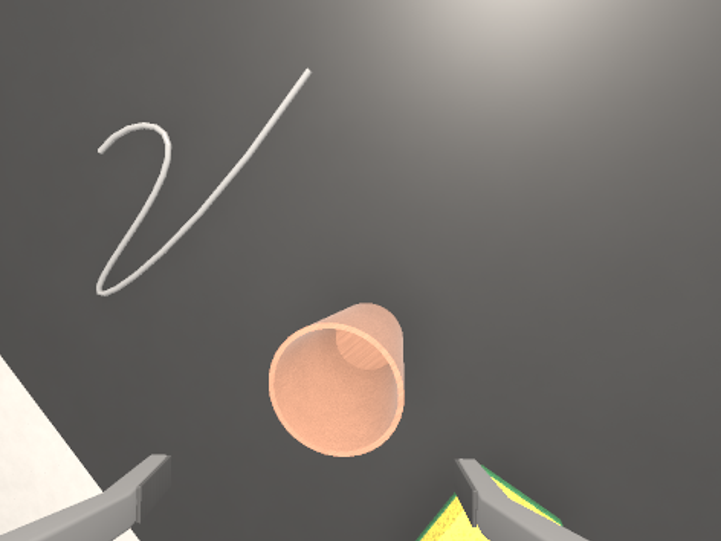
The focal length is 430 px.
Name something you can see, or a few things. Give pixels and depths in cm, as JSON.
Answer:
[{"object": "cup", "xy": [341, 381], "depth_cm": 29.1}]

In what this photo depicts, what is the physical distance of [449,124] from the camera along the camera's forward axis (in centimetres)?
27.8

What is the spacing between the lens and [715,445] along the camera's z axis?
275 mm

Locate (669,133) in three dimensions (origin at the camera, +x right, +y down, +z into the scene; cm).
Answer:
(17.8, -7.9, 25.4)

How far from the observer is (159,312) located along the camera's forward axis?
345 millimetres

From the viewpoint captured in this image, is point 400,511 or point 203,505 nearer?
point 400,511

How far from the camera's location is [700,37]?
24.3cm

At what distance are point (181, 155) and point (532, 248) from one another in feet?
0.845

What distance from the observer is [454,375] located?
30.3 centimetres

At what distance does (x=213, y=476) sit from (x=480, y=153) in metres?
0.326

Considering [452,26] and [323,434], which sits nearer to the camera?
[323,434]

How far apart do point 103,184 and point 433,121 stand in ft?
0.850

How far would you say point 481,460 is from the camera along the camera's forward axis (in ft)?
1.012

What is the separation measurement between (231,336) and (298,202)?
11.8cm

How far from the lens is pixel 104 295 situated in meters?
0.349

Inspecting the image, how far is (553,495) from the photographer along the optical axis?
0.990 ft

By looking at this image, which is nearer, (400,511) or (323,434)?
(323,434)

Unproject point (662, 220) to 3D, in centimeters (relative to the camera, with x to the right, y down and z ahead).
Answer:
(17.9, -3.0, 26.2)
